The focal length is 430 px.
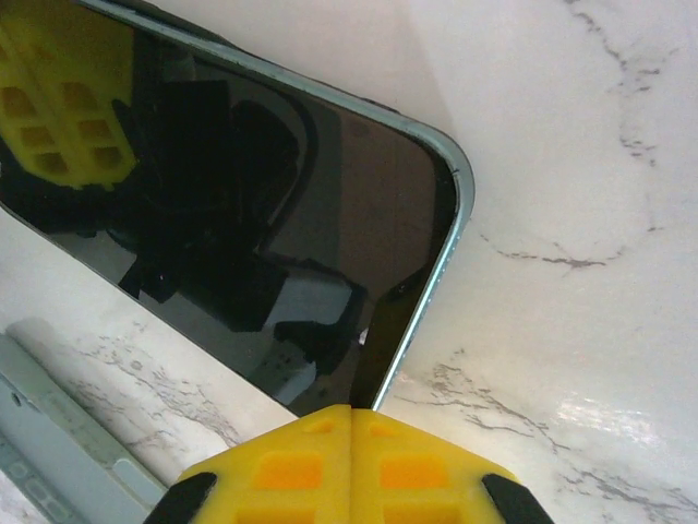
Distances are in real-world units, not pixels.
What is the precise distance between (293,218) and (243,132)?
2.2 cm

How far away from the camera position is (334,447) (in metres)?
0.073

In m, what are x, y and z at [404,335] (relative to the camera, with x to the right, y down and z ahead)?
(0.012, 0.015, 0.092)

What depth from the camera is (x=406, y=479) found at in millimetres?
73

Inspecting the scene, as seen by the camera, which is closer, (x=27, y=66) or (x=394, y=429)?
(x=394, y=429)

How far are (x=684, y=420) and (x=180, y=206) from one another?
12.0 cm

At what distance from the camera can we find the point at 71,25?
10.6 cm

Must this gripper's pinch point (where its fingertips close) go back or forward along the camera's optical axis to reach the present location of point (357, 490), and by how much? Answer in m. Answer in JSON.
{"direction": "back", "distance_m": 0.032}

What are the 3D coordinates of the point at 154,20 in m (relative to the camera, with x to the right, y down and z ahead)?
(-0.046, -0.058, 0.100)

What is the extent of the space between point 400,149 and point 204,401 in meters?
0.107

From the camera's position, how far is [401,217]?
0.085 meters

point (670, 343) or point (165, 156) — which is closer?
point (670, 343)

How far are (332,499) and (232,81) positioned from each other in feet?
0.272

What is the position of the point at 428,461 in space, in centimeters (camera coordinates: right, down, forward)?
(1.3, 3.2, 7.1)

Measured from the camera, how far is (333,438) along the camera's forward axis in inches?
2.99

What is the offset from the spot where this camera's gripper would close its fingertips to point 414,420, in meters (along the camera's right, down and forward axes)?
(0.016, 0.003, 0.015)

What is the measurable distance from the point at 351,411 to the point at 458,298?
1.31 inches

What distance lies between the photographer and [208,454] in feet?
0.486

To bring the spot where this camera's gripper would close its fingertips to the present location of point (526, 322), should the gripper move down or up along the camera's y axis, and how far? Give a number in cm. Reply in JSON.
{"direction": "up", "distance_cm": 2.4}

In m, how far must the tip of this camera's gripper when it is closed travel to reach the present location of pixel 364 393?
0.010

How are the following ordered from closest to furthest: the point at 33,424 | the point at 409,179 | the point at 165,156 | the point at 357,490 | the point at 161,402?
1. the point at 357,490
2. the point at 409,179
3. the point at 165,156
4. the point at 161,402
5. the point at 33,424

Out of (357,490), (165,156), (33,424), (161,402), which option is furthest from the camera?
(33,424)

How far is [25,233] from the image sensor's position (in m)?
0.157

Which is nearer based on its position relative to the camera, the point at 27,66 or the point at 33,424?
the point at 27,66

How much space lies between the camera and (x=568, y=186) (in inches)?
3.11

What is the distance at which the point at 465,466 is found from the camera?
0.067 meters

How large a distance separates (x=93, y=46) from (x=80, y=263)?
75mm
